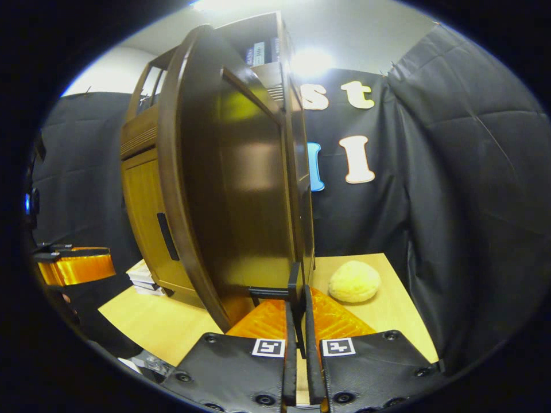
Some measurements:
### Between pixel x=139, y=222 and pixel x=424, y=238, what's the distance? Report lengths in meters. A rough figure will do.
1.12

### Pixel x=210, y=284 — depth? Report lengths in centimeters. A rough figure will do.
9

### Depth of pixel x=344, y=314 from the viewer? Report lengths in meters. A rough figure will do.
0.09

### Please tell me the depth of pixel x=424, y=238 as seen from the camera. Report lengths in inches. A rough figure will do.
25

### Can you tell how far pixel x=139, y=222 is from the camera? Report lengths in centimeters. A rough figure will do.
45

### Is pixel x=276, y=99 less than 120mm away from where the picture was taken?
No.

